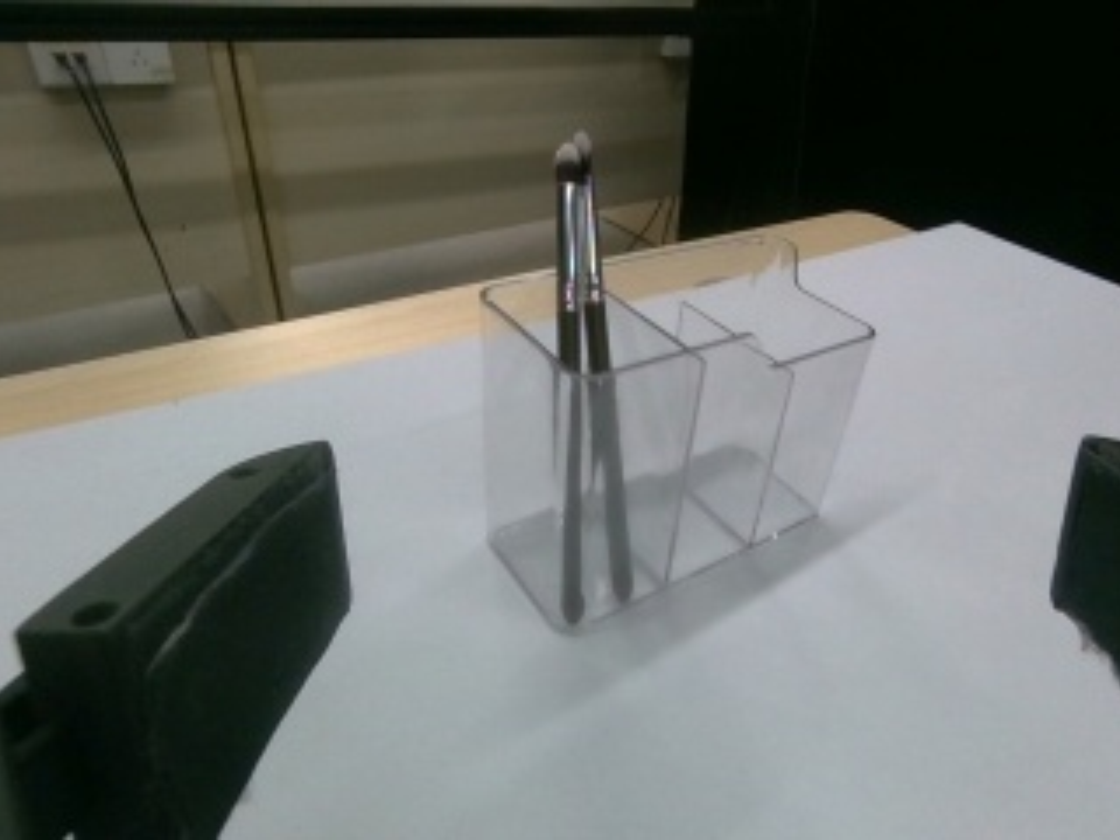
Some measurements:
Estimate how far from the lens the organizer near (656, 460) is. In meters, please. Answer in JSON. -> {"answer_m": 0.227}
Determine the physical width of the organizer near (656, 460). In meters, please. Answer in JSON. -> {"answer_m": 0.133}
